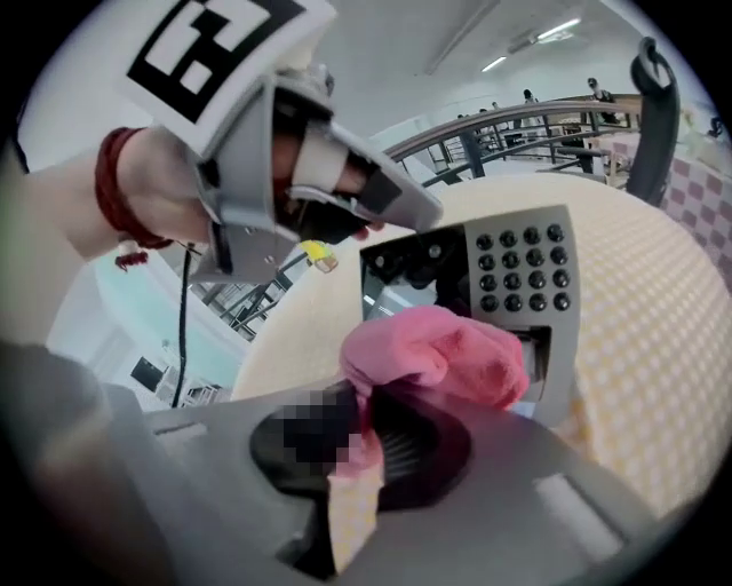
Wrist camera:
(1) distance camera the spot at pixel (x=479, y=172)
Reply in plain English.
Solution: From the viewpoint of this photo, the spot at pixel (x=479, y=172) is 74.4 cm away.
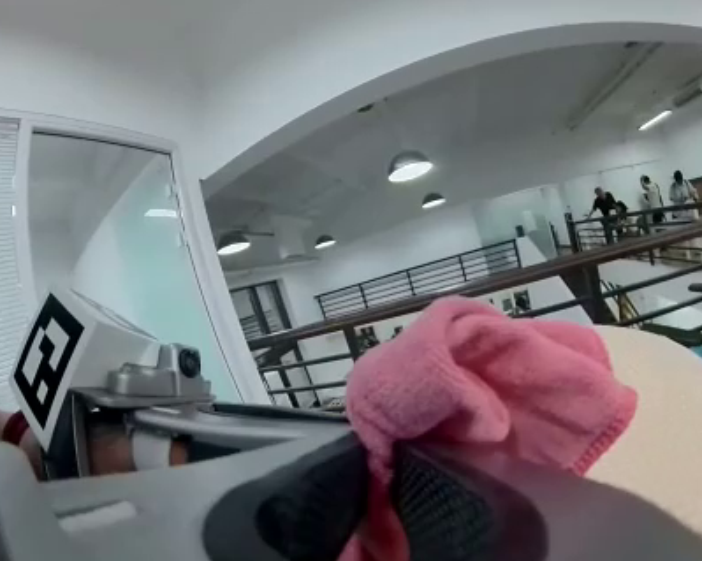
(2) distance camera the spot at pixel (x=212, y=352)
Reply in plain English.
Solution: From the viewpoint of this photo, the spot at pixel (x=212, y=352) is 180.9 cm away.
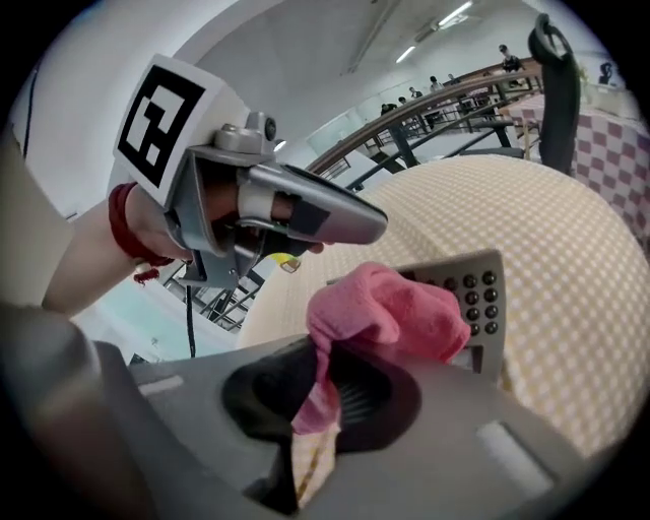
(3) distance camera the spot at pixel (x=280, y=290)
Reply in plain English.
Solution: From the viewpoint of this photo, the spot at pixel (x=280, y=290) is 55.6 cm away.
